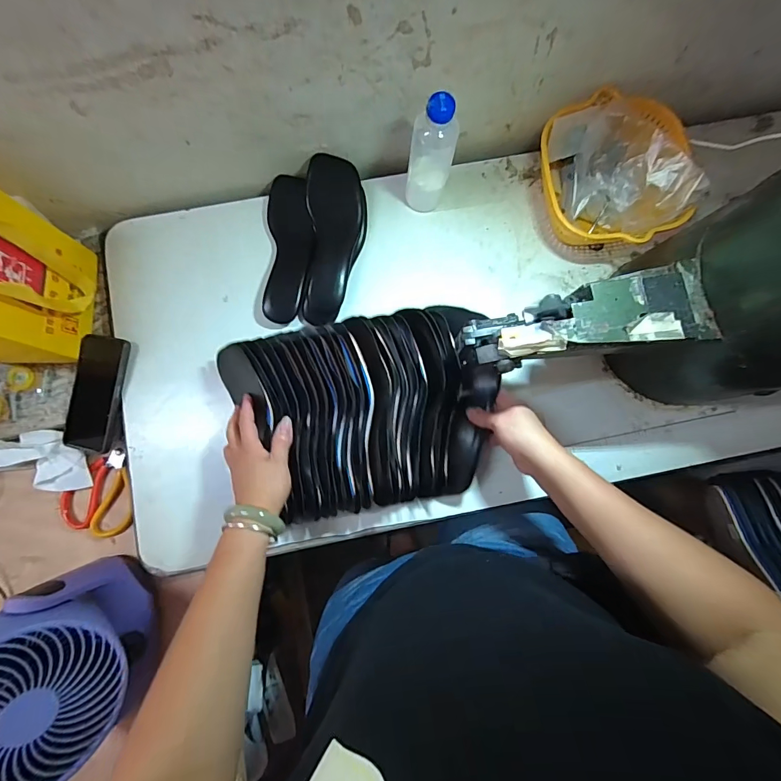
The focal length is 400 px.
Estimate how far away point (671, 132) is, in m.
0.522
